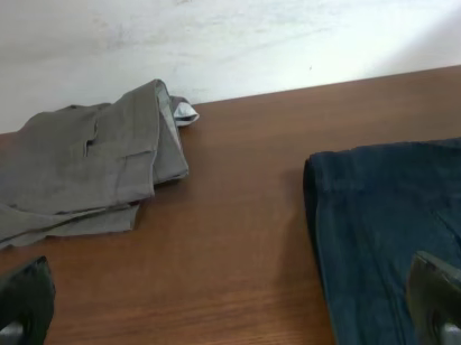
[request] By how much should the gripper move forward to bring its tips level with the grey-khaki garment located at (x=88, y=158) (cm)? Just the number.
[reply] 31.0
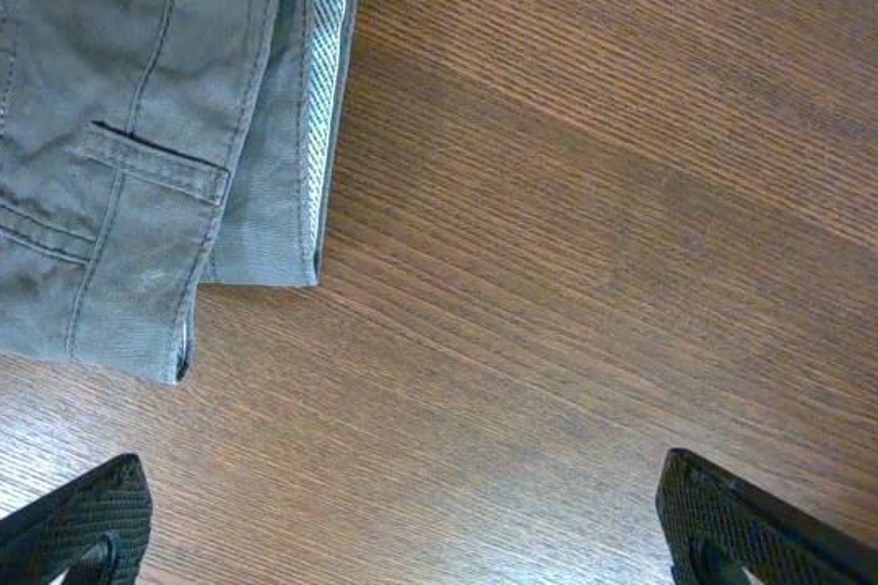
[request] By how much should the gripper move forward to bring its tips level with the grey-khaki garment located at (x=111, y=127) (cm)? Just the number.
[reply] 10.4
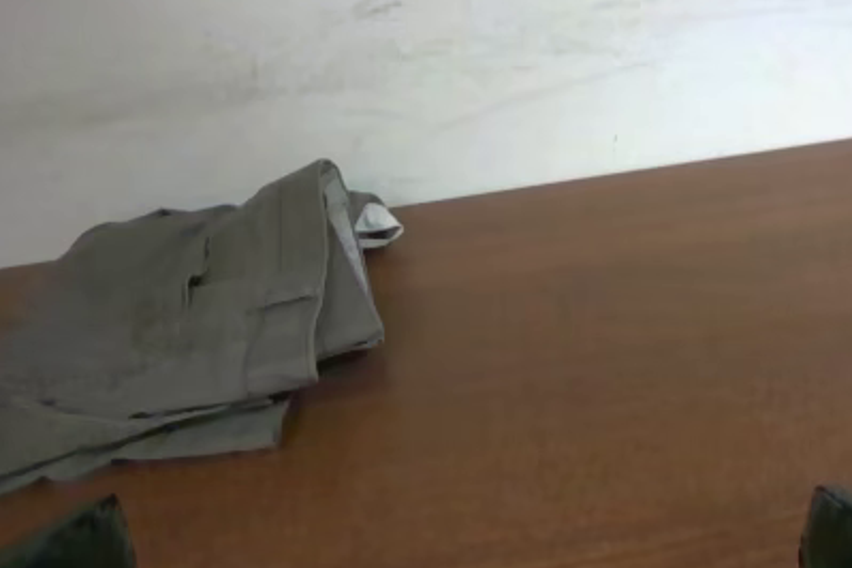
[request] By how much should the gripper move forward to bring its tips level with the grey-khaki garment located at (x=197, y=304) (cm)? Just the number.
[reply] 31.6
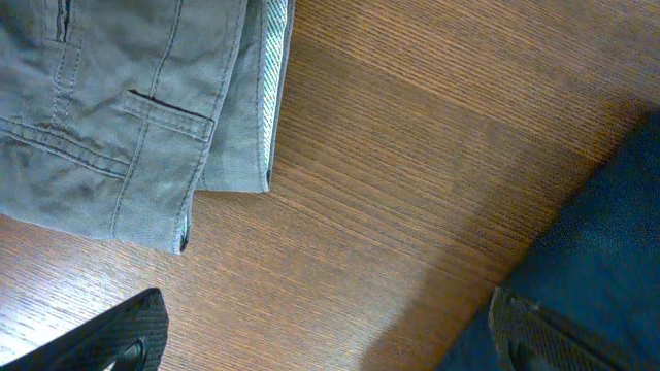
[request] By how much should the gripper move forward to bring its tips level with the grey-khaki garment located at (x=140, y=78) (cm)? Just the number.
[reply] 10.7
